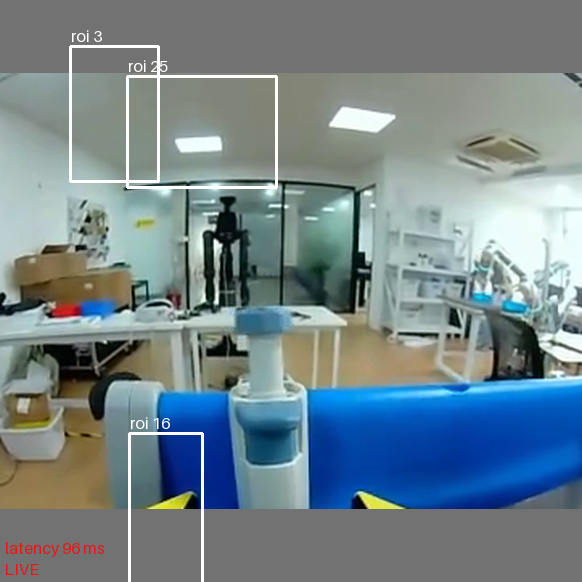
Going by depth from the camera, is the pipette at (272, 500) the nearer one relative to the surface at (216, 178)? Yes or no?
Yes.

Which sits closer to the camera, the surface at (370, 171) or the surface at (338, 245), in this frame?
Should be the surface at (370, 171).

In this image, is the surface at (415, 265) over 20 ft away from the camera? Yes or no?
No.

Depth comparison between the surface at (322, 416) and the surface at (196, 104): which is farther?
The surface at (196, 104) is further away.

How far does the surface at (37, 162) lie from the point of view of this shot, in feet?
8.6 ft.

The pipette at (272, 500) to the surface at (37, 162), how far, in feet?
Just about 12.7 ft.

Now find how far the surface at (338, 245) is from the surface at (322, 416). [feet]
18.9 ft

